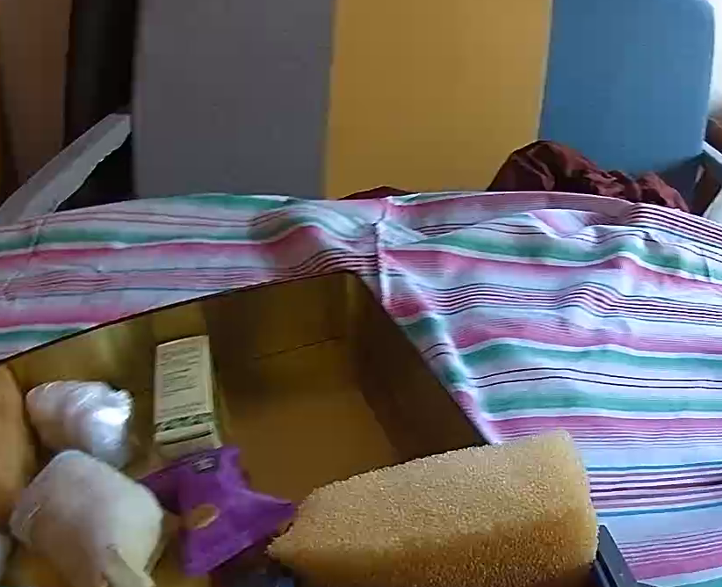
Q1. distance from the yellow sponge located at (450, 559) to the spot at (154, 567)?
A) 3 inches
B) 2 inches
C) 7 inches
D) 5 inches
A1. C)

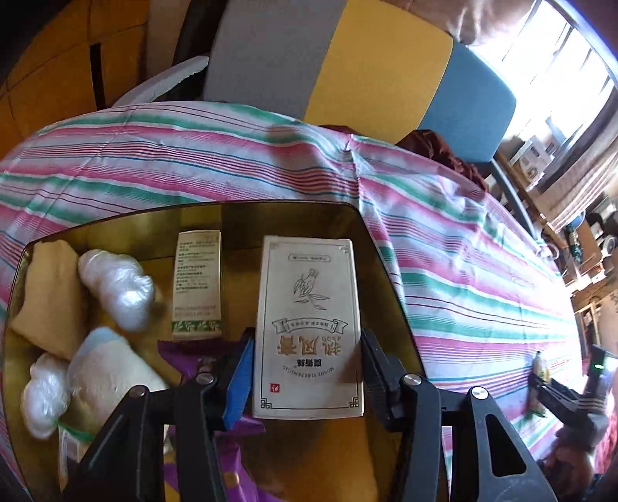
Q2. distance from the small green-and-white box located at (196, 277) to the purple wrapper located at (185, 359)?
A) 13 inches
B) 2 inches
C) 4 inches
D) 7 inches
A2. B)

